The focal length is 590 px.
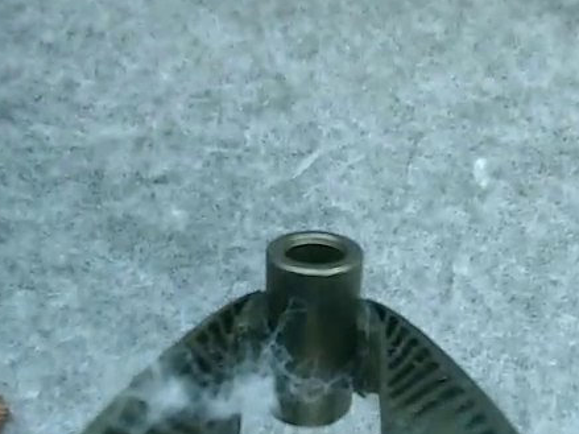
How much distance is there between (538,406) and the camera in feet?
0.553

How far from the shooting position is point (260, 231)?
180 millimetres

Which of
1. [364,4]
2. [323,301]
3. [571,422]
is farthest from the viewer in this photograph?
[364,4]

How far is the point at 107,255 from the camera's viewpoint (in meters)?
0.183

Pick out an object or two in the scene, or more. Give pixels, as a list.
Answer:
- upright sleeve [314, 264]

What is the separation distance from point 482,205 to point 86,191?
120 mm

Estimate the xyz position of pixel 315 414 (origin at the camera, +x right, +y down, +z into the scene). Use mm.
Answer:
(5, 36, 108)

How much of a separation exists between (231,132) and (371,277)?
62 mm

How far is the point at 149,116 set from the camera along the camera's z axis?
18.8 cm

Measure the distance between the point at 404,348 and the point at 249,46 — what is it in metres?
0.118

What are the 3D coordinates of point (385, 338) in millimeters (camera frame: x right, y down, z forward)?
(18, 22, 109)

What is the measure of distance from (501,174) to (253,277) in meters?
0.082

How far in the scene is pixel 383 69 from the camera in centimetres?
18.4

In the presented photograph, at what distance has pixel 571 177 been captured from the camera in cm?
17.6

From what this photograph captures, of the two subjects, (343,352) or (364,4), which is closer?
(343,352)

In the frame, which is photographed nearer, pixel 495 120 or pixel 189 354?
pixel 189 354

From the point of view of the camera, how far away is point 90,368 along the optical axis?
0.179 m

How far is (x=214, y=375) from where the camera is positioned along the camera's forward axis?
100 mm
